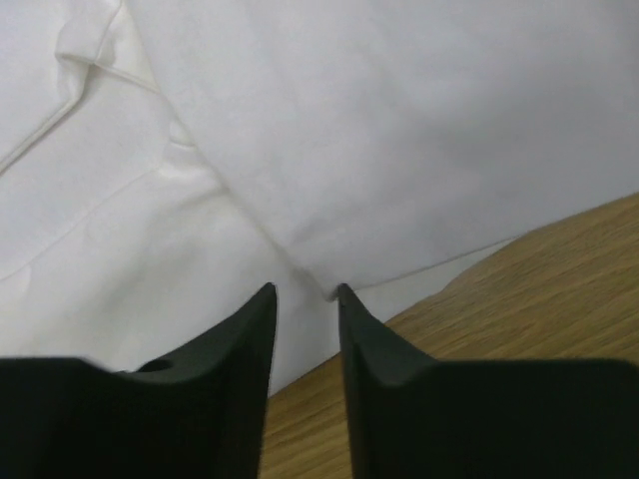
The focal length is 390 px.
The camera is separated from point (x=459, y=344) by 7.3 inches.
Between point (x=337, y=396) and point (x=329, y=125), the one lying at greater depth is point (x=337, y=396).
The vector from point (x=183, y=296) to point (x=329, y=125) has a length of 3.8 inches.
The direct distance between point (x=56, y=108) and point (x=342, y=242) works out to 5.2 inches.
